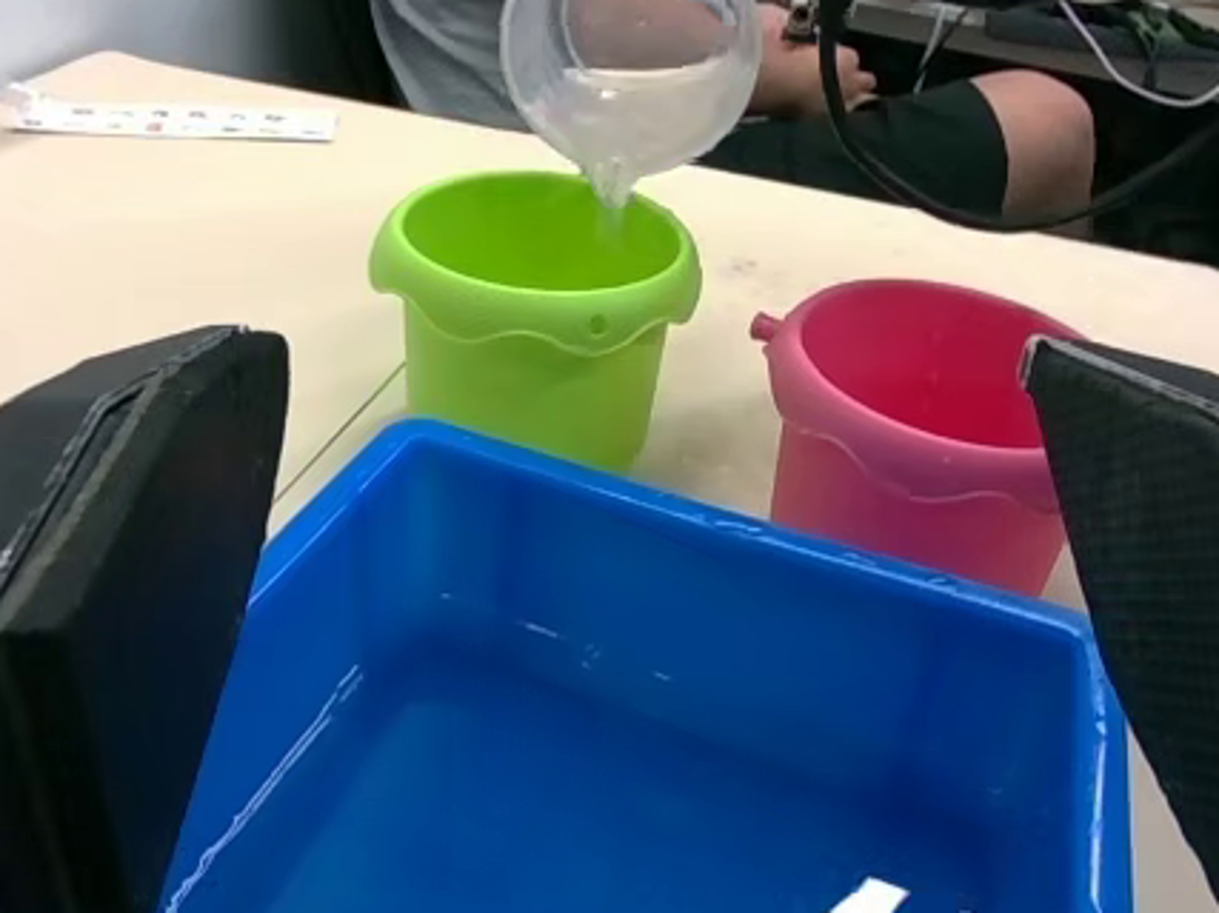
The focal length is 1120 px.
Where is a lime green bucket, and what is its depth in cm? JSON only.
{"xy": [543, 298], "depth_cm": 37.0}
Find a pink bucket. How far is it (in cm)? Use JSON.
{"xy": [912, 457], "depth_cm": 31.3}
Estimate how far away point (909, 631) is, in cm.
27.8
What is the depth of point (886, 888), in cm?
27.9
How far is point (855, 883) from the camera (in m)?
0.280
